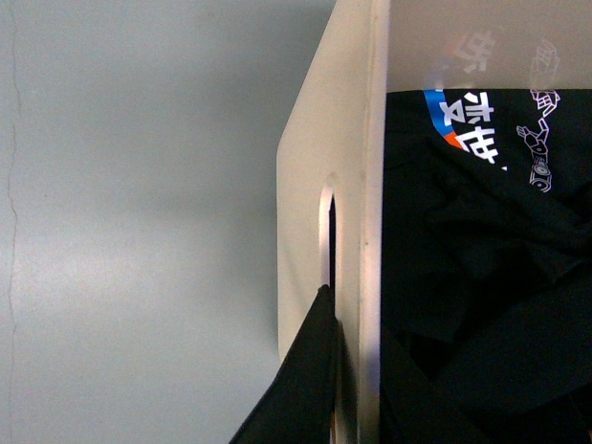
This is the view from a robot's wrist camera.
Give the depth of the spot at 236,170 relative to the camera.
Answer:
0.321m
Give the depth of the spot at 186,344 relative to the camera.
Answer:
0.315m
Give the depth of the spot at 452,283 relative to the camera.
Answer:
0.287m
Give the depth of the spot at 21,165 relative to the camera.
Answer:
0.300m
